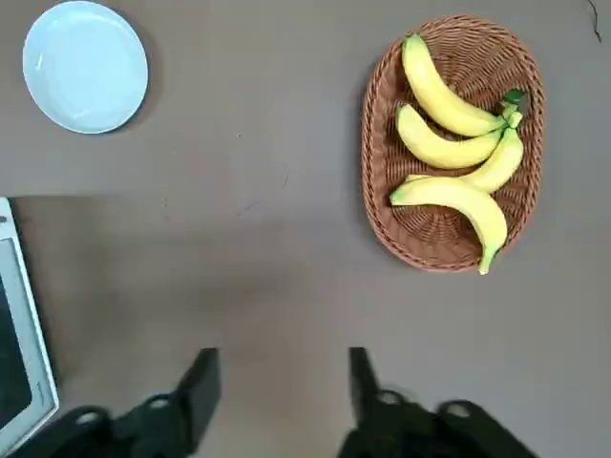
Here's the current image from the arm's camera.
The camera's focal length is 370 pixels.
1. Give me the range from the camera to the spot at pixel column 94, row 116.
Looks like 57.0 cm.
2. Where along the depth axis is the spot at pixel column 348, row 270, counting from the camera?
The depth is 60.4 cm.
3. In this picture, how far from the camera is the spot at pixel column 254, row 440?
Roughly 65.4 cm.
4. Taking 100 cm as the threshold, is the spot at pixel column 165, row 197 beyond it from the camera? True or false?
false
